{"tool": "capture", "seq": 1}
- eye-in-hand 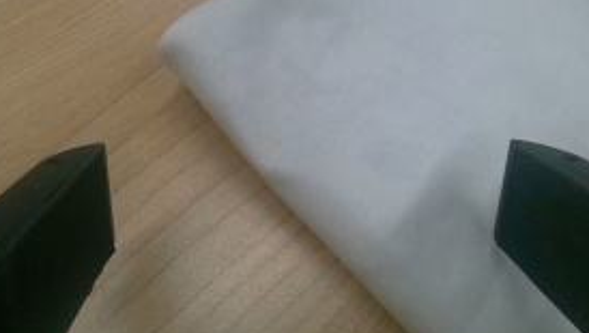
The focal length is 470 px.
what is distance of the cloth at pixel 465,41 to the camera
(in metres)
Looks like 0.127 metres.
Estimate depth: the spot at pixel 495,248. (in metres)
Its depth is about 0.099 metres.
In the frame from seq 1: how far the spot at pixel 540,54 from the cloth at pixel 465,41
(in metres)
Around 0.021 metres, point to point.
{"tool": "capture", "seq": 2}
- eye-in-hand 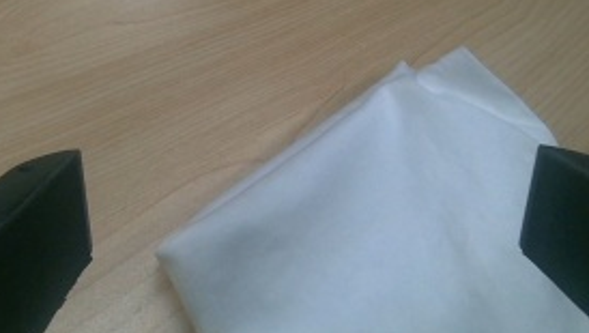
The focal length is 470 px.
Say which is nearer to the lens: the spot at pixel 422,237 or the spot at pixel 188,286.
The nearer one is the spot at pixel 188,286.
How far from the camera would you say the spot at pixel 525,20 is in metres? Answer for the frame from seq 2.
Around 0.313 metres.
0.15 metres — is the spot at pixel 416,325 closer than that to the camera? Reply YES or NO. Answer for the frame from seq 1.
YES.
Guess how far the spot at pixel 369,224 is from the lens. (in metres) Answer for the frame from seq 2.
The depth is 0.194 metres.
